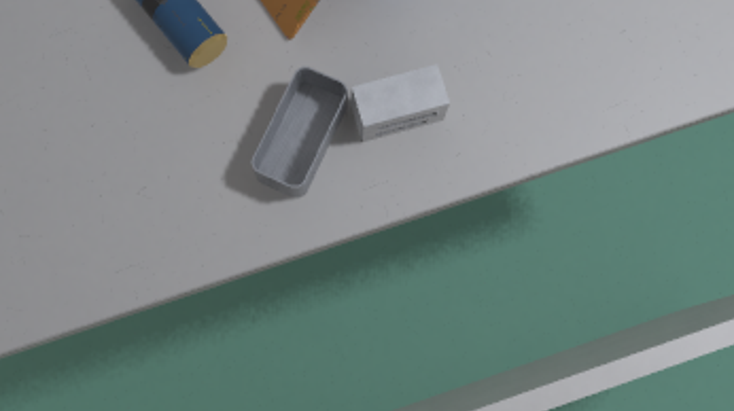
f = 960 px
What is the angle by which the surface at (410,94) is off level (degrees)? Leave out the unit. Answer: 0
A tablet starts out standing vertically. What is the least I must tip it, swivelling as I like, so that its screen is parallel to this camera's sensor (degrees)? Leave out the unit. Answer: 78
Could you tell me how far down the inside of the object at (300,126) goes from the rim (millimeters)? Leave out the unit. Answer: 48
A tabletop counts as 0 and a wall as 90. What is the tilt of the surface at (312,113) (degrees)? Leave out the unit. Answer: 0
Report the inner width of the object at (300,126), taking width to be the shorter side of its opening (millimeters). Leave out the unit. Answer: 58
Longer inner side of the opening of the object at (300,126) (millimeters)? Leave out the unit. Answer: 125
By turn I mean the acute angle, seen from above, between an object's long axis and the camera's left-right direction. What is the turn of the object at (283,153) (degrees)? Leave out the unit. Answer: 66
